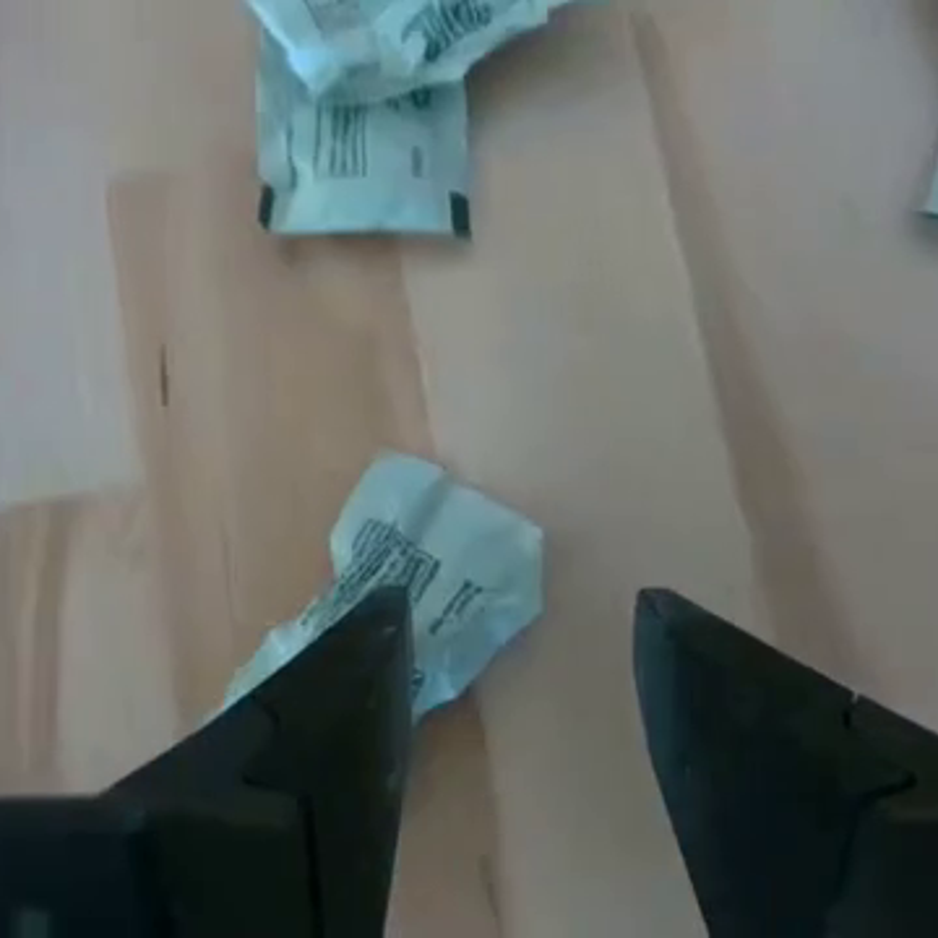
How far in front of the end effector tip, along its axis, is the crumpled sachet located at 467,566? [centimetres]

1.0 centimeters

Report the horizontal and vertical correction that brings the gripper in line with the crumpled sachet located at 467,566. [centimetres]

0.8 centimeters to the left, 0.3 centimeters up

